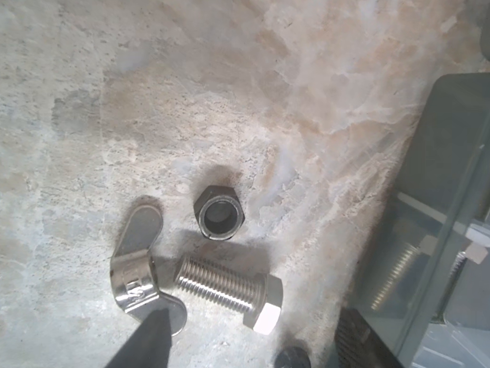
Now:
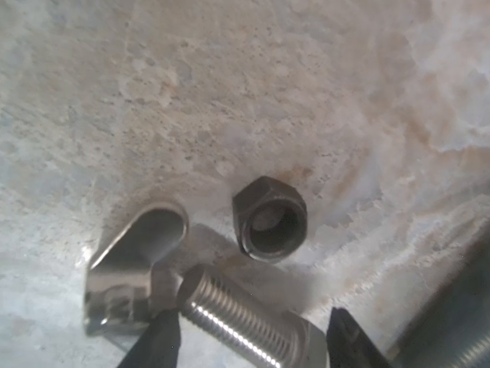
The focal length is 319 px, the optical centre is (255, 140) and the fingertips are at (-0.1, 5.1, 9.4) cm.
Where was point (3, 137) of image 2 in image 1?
[45, 207]
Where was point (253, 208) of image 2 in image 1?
[205, 208]
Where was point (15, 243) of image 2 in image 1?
[66, 269]
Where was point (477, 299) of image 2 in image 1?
[393, 229]
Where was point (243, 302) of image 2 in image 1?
[215, 271]
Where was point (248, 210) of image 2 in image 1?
[202, 210]
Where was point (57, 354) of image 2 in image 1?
[109, 338]
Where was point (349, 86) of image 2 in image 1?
[248, 113]
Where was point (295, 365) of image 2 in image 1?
[259, 302]
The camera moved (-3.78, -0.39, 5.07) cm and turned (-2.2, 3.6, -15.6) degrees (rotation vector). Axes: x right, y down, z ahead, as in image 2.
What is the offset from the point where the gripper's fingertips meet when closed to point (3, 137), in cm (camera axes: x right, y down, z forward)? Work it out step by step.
Match in image 1: (45, 207)
Lens distortion: small
Without the rotation = (45, 207) rotated by (2.2, -3.6, 15.6) degrees = (7, 133)
Disparity in x = 7 - 3 = 4 px, too small to triangulate
Depth by eye ~ 8.1 cm
Right of the camera = (x - centre x) * depth / focal length = (3 - 255) * 8.1 / 319 = -6.4 cm
Down from the camera = (y - centre y) * depth / focal length = (137 - 140) * 8.1 / 319 = -0.1 cm
Offset = (right, down, depth) - fingertips = (-6.4, -0.1, 8.1) - (-0.1, 5.1, 9.4) = (-6.3, -5.2, -1.3) cm
Between the fingers? no
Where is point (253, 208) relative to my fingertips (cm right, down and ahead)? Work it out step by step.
Match in image 1: (205, 208)
Lens distortion: small
Without the rotation = (205, 208) rotated by (2.2, -3.6, 15.6) degrees = (170, 178)
Disparity in x = 170 - 253 = -83 px
Pixels from centre = 170 - 255 = -85 px
Depth = (focal length * move right - pixels from centre * move ahead) / disparity = (319 * (-3.78) - (-85) * 5.07) / (-83) = (-1205.82 - (-430.95)) / (-83) = -774.87 / (-83) = 9.3 cm
Right of the camera = (x - centre x) * depth / focal length = (253 - 255) * 9.3 / 319 = -0.1 cm
Down from the camera = (y - centre y) * depth / focal length = (208 - 140) * 9.3 / 319 = 2.0 cm
Offset = (right, down, depth) - fingertips = (-0.1, 2.0, 9.3) - (-0.1, 5.1, 9.4) = (0.0, -3.1, -0.1) cm
Between the fingers? no
